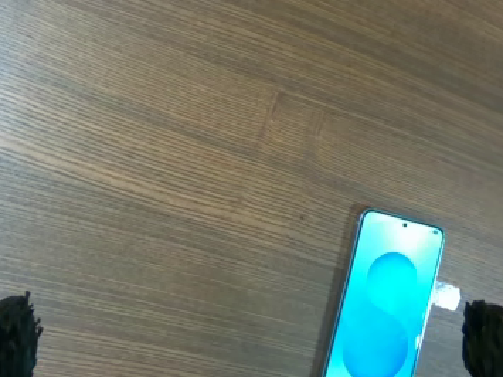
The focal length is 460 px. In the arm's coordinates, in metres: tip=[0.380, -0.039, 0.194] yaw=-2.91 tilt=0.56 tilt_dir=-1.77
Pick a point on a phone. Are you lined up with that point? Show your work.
Phone: pixel (397, 247)
Going straight down, the gripper lands at: (173, 229)
Gap right in the image: about 0.159 m
Gap up in the image: about -0.013 m
Image right, in the arm's axes = (cos(yaw), sin(yaw)) = (cos(-2.91), sin(-2.91)) = (-0.973, -0.230)
Image up, in the arm's axes = (-sin(yaw), cos(yaw)) = (0.230, -0.973)
Move = gap right * image right + gap up * image up = 0.159 * (-0.973, -0.230) + (-0.013) * (0.230, -0.973) = (-0.158, -0.024) m
Target = tip + move = (0.380, -0.039) + (-0.158, -0.024) = (0.222, -0.063) m
Length of the move = sqrt((-0.158)^2 + (-0.024)^2) = 0.160 m
Lined up (within 0.02 m)? 0.160 >= 0.02, so no
